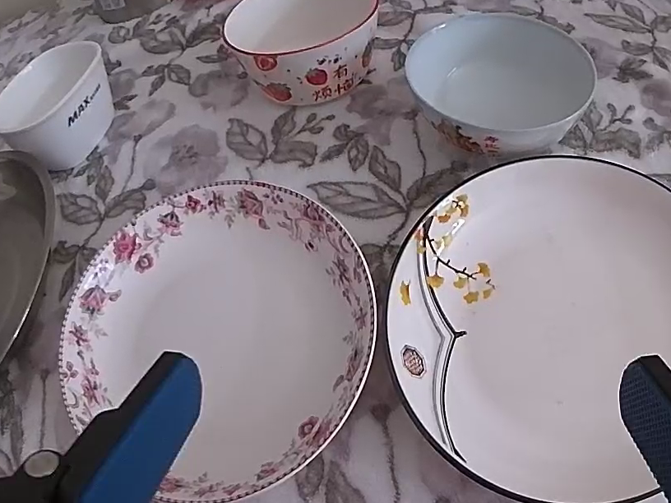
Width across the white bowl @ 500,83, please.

112 millimetres

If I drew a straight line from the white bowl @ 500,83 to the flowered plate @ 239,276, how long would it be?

205 millimetres

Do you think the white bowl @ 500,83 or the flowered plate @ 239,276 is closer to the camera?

the flowered plate

